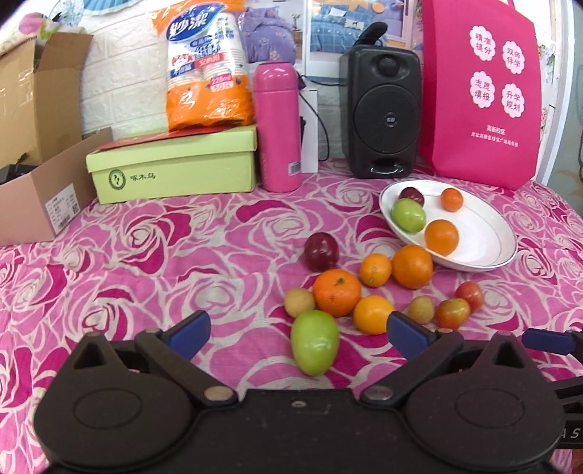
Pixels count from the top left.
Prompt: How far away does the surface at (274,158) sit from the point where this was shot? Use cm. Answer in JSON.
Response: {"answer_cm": 37}

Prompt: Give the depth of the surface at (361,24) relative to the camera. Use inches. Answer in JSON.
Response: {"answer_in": 14}

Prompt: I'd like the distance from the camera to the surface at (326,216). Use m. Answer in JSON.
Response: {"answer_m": 0.35}

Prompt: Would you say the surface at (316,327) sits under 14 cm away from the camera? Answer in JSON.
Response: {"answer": false}

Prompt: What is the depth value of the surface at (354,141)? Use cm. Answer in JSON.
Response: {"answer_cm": 40}

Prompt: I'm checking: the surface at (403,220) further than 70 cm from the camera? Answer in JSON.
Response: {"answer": false}

